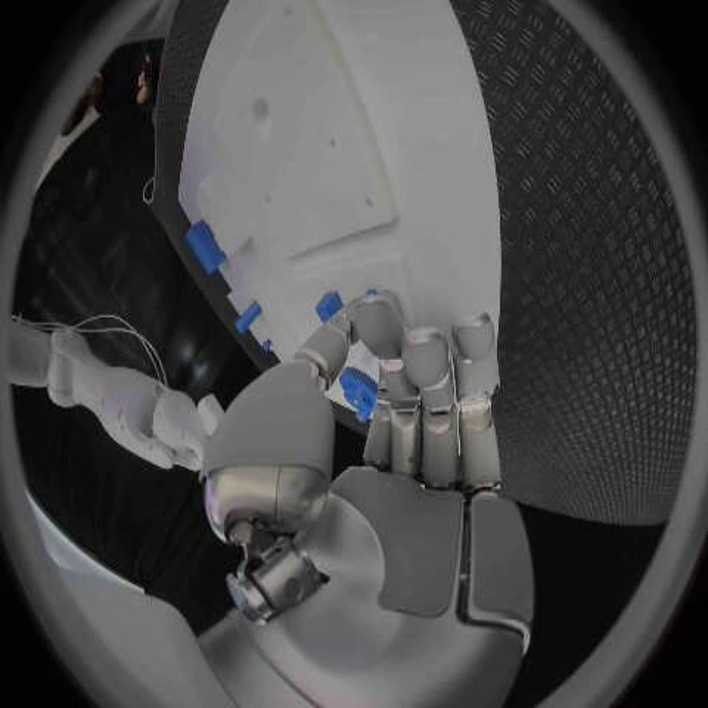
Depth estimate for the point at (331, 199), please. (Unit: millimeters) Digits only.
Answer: 99
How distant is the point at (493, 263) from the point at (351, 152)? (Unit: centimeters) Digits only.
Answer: 8.1
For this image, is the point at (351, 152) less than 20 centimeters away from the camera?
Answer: yes
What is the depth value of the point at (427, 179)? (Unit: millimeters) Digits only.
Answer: 75
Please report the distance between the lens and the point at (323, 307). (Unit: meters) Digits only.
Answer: 0.141
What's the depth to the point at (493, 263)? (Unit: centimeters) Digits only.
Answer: 8.2
